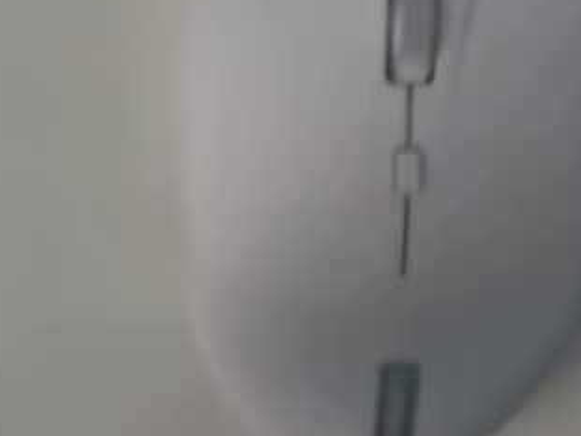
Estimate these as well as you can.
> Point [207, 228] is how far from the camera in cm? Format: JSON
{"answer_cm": 15.9}
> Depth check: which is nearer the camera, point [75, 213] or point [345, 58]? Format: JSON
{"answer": "point [345, 58]"}
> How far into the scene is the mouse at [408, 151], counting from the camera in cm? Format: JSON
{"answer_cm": 15.0}
